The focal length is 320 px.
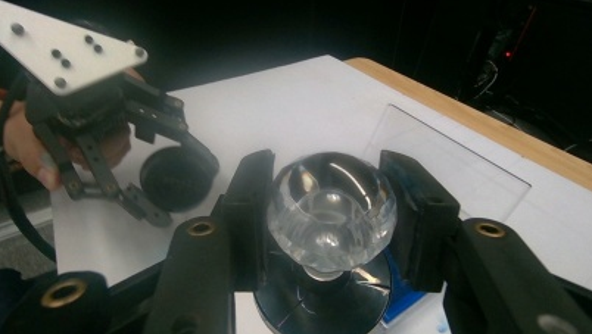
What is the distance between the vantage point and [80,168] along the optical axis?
357mm

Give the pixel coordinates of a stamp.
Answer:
(330, 208)

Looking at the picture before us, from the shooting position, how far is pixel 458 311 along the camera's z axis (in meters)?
0.069

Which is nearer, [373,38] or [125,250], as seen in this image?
[125,250]

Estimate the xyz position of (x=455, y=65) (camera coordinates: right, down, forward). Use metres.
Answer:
(0.740, -0.471, 1.466)

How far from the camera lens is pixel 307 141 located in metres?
0.413

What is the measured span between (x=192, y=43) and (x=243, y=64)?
225 mm

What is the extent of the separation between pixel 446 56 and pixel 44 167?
156.7 cm

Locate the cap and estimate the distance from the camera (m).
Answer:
[178, 180], 0.247 m

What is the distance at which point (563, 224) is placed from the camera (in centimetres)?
31.5

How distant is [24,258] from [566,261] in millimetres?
1316

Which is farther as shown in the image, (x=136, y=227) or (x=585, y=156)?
(x=585, y=156)

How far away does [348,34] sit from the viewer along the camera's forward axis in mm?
1535

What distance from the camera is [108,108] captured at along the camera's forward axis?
239 millimetres

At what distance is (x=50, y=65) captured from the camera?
0.186 meters

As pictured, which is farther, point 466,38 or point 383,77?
point 466,38

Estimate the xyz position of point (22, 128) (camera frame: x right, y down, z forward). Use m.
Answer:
(-0.199, -0.028, 0.234)

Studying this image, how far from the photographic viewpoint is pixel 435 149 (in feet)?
0.909

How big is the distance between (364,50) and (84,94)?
156.0 cm
